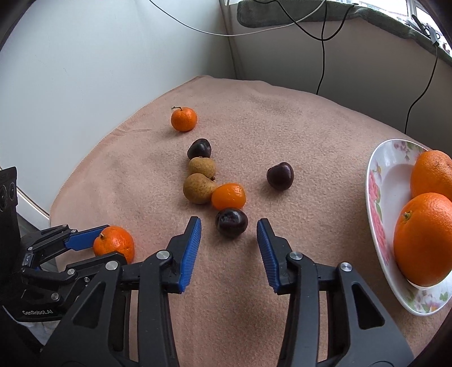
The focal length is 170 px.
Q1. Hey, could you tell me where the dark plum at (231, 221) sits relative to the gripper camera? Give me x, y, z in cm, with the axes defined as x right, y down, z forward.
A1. [0.3, 3.0, 11.8]

